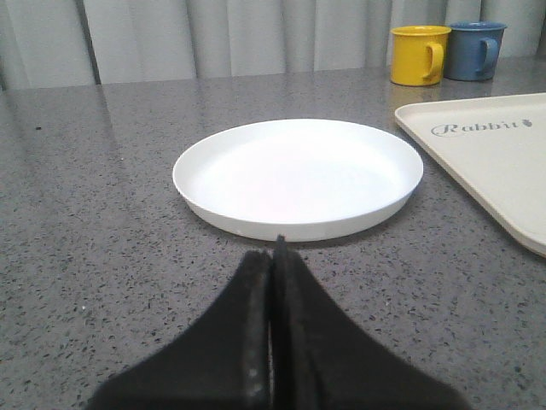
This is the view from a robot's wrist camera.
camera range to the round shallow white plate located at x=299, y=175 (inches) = 13
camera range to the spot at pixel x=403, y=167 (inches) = 13
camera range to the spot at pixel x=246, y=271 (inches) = 4
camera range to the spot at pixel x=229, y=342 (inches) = 3
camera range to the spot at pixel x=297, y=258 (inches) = 4
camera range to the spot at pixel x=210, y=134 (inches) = 17
